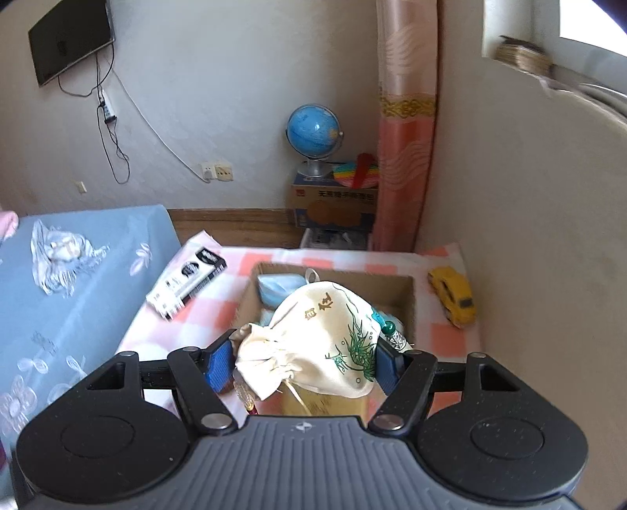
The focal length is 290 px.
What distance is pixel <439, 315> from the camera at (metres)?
~0.42 metres
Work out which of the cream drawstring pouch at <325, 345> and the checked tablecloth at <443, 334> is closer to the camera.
the cream drawstring pouch
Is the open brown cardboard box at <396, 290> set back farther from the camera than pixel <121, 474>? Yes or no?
yes
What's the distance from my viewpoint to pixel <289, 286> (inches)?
~16 inches
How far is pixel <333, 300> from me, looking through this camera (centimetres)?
~14 centimetres
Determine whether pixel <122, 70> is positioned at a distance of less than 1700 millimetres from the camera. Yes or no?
yes
